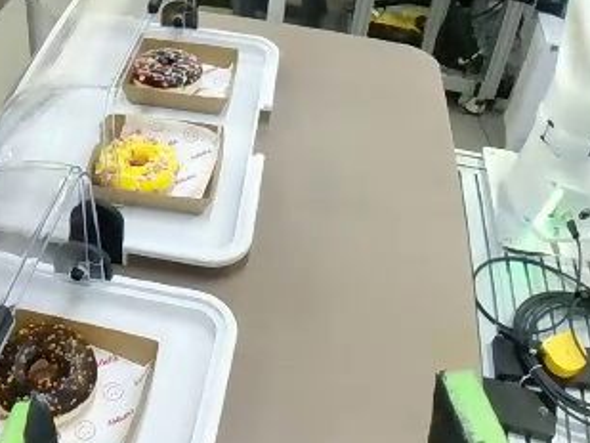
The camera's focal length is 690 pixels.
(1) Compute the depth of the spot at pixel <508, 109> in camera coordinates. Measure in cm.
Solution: About 238.6 cm
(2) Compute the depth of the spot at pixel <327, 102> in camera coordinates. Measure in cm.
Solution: About 93.6 cm
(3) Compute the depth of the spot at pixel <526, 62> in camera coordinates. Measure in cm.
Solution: About 235.3 cm
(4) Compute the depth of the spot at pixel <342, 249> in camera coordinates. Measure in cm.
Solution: About 74.5 cm
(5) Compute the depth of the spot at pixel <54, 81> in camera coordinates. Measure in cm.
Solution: About 62.5 cm
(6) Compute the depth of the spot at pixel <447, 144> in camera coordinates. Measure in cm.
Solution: About 91.3 cm
